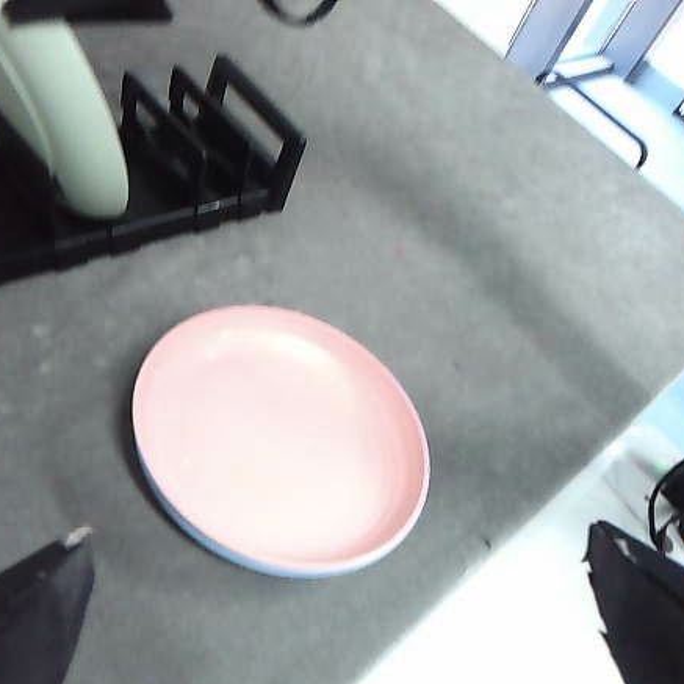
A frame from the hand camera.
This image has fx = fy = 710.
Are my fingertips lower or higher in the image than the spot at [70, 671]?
Higher

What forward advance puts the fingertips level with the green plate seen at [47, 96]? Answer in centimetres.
30.8 cm

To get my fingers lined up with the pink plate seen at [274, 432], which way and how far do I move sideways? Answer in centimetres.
Left by 4.8 cm

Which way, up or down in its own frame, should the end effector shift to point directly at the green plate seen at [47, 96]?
Up

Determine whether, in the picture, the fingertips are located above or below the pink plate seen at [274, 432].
Below

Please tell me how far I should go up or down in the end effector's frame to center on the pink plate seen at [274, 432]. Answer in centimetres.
Down by 13.6 cm

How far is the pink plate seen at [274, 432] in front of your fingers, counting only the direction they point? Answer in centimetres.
33.8 cm

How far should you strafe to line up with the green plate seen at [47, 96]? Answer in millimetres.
Left by 160 mm

